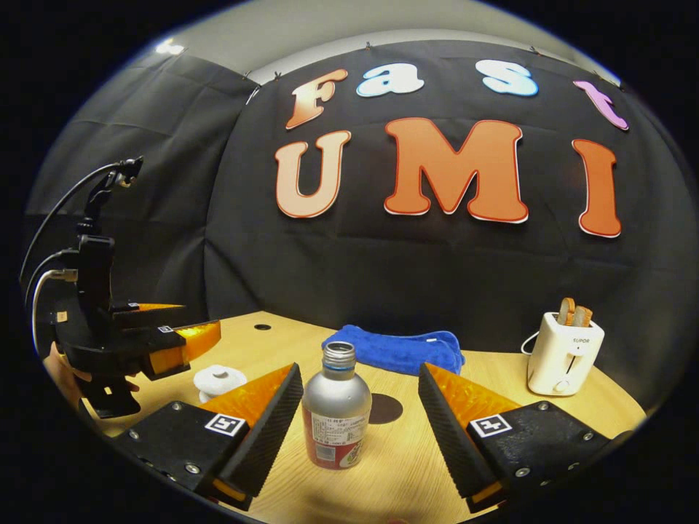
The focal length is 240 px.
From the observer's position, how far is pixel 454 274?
531mm

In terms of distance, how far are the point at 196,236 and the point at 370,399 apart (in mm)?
969

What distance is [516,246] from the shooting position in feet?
1.45

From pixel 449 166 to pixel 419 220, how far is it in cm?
17.6

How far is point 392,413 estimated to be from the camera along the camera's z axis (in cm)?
28.9

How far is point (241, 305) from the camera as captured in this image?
0.85 metres

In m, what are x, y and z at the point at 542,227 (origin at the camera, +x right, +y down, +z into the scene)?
(0.442, -0.095, 0.402)

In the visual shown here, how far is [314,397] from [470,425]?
130 millimetres

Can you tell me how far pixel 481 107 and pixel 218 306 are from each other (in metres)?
1.24

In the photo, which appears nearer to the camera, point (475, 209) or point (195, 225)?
point (475, 209)

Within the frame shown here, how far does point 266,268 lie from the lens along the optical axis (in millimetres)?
787

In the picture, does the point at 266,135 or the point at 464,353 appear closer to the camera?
the point at 464,353

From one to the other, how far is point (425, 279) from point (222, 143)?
1.14 metres

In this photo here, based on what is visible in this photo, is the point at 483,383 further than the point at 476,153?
No

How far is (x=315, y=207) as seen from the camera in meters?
0.69

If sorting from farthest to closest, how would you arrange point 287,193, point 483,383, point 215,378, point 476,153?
1. point 287,193
2. point 476,153
3. point 483,383
4. point 215,378

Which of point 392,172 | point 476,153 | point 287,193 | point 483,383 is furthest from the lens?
point 287,193

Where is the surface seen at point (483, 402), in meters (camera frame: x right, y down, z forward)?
(0.066, 0.079, 0.083)

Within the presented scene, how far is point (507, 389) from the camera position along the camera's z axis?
0.32 meters

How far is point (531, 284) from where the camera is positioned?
0.43m

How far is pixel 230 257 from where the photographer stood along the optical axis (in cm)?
86.2

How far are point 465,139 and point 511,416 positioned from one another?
639mm

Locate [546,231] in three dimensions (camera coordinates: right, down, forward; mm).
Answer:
(450, -85, 398)
